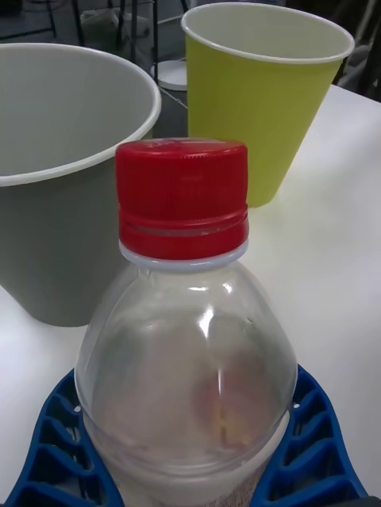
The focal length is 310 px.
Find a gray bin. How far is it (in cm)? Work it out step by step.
Pixel: (61, 125)
Endpoints: (80, 47), (80, 325)
Size in pixels = 325 − 47 = 278 px
Real size ≈ 28.2 cm
Depth = focal length × real size / size in pixels = 310 × 28.2 / 278 = 31.4 cm
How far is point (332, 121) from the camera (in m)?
0.721
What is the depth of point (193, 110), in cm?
42.5
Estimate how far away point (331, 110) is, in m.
0.755
